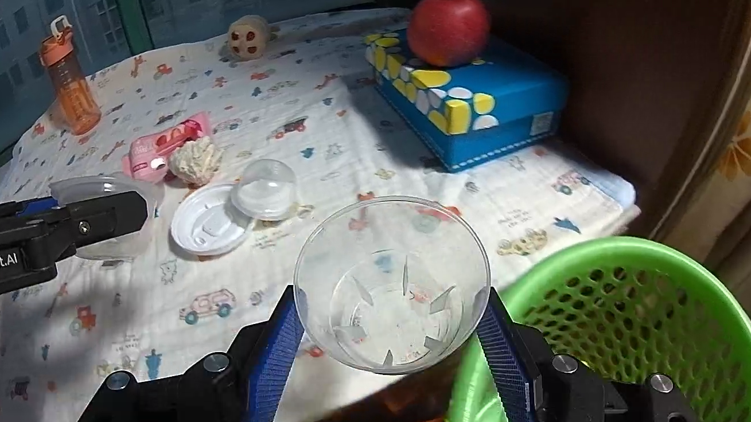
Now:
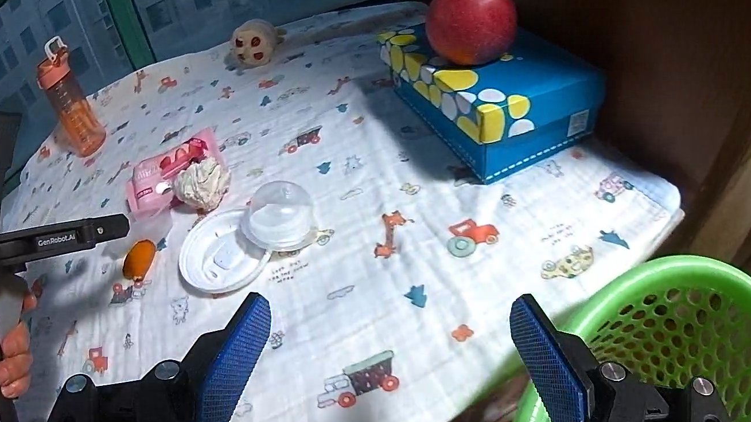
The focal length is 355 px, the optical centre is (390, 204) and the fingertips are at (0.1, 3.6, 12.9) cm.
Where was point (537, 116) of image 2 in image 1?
[501, 113]
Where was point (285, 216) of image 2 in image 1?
[271, 190]
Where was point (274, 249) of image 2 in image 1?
[259, 218]
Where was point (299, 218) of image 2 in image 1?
[283, 192]
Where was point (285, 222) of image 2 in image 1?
[271, 195]
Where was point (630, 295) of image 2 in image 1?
[573, 267]
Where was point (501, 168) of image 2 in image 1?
[466, 159]
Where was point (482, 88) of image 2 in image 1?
[453, 86]
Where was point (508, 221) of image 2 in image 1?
[470, 205]
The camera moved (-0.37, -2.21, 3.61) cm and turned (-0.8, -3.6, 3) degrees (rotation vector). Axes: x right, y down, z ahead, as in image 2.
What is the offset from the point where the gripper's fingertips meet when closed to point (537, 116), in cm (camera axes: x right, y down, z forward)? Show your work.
Same point in image 1: (501, 113)
Lens distortion: too large to triangulate
Depth ≈ 27.4 cm
Right of the camera ≈ 12.4 cm
Down from the camera ≈ -7.4 cm
Offset = (right, down, depth) − fingertips = (12.4, -7.4, 27.4) − (0.1, 3.6, 12.9) = (12.3, -11.0, 14.5) cm
Between the fingers? no
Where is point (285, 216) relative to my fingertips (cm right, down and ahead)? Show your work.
Same point in image 1: (271, 190)
Lens distortion: small
Corrected for the turn = (271, 190) rotated by (0.8, 3.6, -3) degrees = (295, 191)
Disparity in y = 191 − 216 = -25 px
Pixels from centre = 191 − 204 = -13 px
Depth = (focal length × move down − pixels from centre × move ahead) / disparity = (355 × (-2.21) − (-13) × 3.61) / (-25) = (-784.55 − (-46.93)) / (-25) = -737.62 / (-25) = 29.5 cm
Right of the camera ≈ -9.0 cm
Down from the camera ≈ 1.1 cm
Offset = (right, down, depth) − fingertips = (-9.0, 1.1, 29.5) − (0.1, 3.6, 12.9) = (-9.1, -2.5, 16.6) cm
Between the fingers? no
